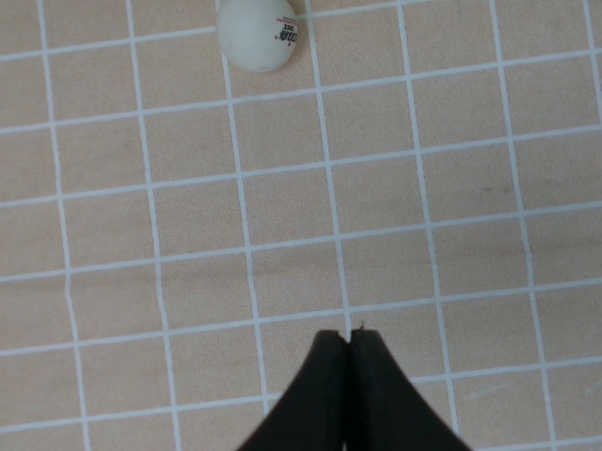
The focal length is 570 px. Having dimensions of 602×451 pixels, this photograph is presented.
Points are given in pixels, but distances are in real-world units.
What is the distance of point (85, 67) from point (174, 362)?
16.5cm

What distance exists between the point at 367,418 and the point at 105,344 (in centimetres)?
25.1

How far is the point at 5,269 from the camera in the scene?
311 mm

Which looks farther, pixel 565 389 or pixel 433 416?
pixel 565 389

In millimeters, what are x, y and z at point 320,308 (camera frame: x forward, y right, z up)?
(294, 10, -43)

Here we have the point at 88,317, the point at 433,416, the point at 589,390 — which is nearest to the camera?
the point at 433,416

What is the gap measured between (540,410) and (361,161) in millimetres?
157

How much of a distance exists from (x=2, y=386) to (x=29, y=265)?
0.064 m

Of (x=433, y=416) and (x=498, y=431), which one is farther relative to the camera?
(x=498, y=431)

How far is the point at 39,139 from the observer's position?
0.314 meters

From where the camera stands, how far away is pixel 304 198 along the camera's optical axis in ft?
0.980

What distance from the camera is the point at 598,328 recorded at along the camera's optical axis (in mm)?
280

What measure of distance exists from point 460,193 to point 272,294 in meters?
0.111

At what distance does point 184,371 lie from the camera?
29.9 cm

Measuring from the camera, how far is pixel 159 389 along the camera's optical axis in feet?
0.982

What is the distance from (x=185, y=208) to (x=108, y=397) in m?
0.106

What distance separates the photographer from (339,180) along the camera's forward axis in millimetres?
297

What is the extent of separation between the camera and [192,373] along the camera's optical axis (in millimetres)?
298

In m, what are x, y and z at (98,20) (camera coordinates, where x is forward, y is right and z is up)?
(0.315, -0.109, 0.110)

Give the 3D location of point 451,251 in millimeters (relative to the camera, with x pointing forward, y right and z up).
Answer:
(290, 78, -14)

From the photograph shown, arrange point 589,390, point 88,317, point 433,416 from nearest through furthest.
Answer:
point 433,416 < point 589,390 < point 88,317

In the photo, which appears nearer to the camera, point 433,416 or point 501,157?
point 433,416

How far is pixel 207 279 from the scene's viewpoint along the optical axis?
30.1 centimetres
